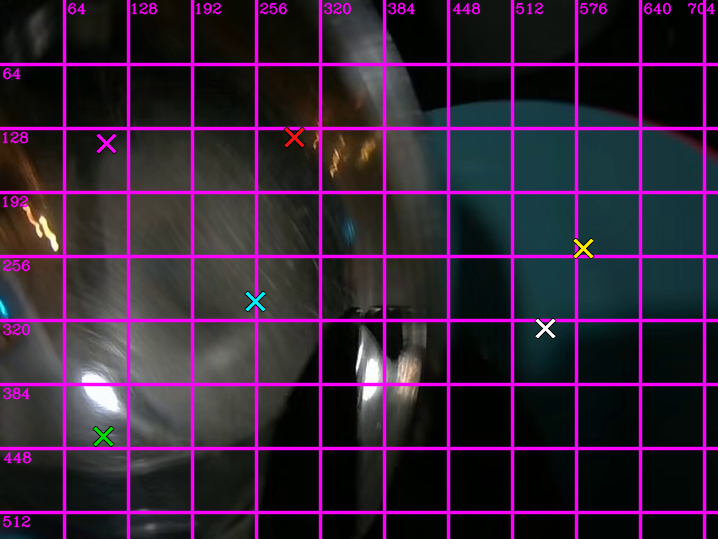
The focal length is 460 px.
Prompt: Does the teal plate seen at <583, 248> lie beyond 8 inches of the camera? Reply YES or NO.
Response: NO

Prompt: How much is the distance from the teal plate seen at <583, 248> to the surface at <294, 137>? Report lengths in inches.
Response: 3.5

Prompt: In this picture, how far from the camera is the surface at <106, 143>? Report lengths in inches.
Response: 5.1

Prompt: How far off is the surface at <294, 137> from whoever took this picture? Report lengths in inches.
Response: 4.5

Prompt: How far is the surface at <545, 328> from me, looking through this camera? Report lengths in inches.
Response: 5.1

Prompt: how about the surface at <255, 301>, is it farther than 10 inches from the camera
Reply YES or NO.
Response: NO

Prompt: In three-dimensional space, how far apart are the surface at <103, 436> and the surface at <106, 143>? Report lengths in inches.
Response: 3.4

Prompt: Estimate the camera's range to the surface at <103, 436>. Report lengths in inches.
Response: 5.4

